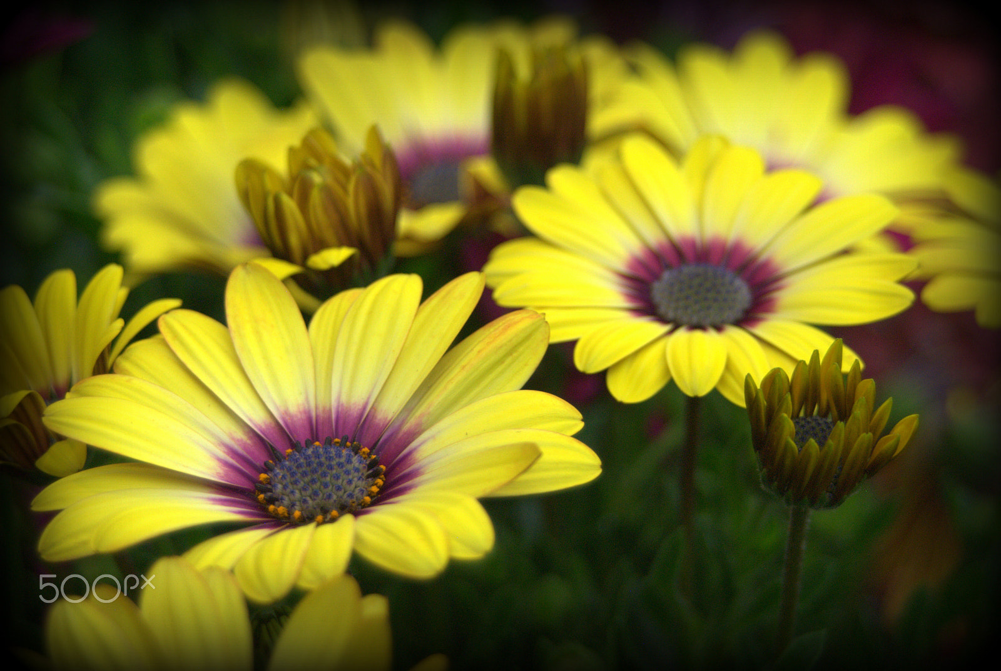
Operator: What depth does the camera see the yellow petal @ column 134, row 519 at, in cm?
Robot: 15.3 cm.
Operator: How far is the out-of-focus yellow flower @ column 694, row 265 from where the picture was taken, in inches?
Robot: 8.0 in.
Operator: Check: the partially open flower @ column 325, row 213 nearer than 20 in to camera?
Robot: Yes.
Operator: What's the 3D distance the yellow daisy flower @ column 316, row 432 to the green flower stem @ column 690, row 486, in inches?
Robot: 2.0 in.
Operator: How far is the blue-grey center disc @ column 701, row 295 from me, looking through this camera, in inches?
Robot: 7.6 in.
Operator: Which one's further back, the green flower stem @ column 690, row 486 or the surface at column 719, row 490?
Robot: The surface at column 719, row 490.
